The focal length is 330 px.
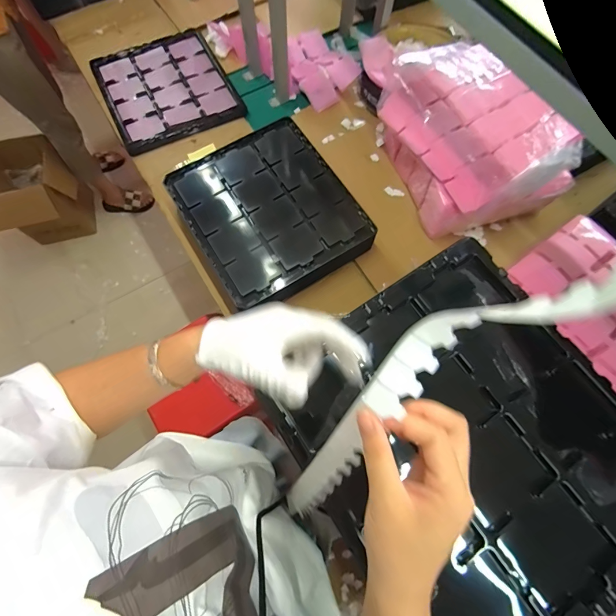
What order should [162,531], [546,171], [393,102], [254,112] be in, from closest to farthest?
[162,531] → [546,171] → [393,102] → [254,112]

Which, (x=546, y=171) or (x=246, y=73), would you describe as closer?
(x=546, y=171)

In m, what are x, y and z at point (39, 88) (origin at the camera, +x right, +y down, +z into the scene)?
(-0.982, -0.804, 1.216)

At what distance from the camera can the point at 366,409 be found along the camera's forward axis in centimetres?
23.3

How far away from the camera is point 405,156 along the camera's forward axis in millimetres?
871

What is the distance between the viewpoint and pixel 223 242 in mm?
720

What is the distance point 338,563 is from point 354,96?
1142 mm

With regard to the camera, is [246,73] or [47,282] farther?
[47,282]

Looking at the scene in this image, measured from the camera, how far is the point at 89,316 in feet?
5.251

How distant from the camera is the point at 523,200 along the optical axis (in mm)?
739

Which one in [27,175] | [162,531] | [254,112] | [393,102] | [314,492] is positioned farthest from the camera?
[27,175]

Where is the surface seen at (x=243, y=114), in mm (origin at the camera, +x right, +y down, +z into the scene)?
(-185, -556, 957)

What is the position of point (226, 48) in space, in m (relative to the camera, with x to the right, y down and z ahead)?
(-0.259, -0.829, 1.062)

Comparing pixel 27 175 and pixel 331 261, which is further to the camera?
pixel 27 175

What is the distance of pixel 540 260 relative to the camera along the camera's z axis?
673 mm

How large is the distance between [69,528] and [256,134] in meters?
0.836

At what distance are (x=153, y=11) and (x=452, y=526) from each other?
1.639m

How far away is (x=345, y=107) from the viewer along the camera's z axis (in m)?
0.984

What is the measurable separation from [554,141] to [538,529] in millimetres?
729

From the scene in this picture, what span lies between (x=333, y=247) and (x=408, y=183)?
327 millimetres

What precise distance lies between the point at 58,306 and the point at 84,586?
1.849 metres

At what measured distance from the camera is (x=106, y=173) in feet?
6.138

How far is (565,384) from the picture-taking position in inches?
17.53
